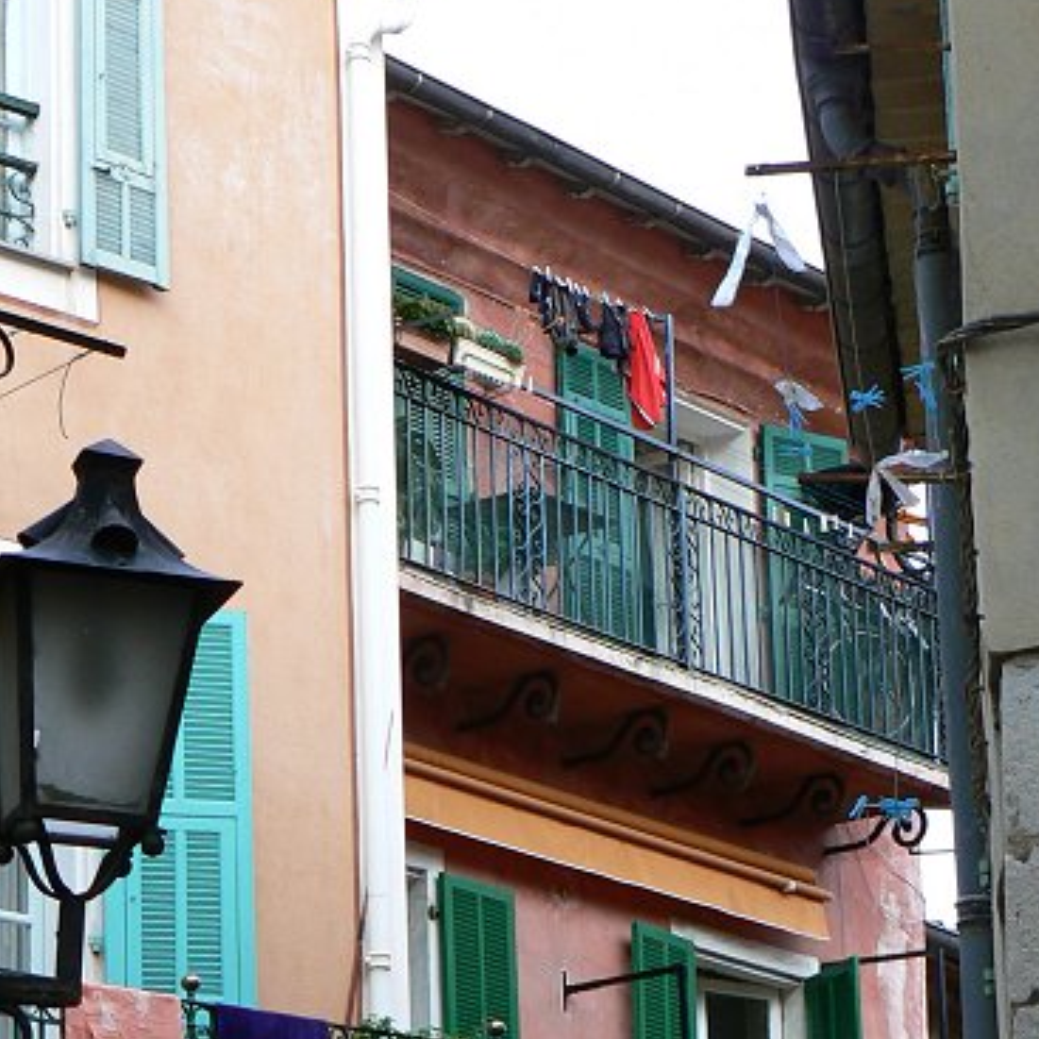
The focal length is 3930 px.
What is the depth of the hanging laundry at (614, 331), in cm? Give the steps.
Opposite edges: (617, 301), (620, 375)
Physical size ≈ 36.8 cm
Size in the image = sqrt((620 - 617)^2 + (375 - 301)^2) = 74 px
Depth = focal length * physical size / size in the image = 3930 * 36.8 / 74 = 1954.4 cm
